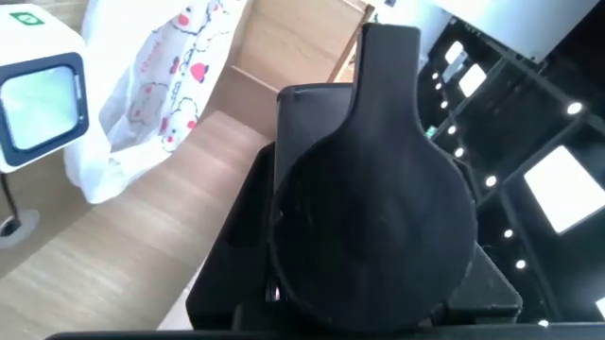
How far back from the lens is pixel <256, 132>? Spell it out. ninety centimetres
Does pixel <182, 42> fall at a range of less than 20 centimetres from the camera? no
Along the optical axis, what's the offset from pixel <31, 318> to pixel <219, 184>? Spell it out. thirty-one centimetres
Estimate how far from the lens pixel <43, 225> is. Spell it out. forty-six centimetres
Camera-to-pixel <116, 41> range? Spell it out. thirty-two centimetres
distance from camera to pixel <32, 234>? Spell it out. forty-five centimetres
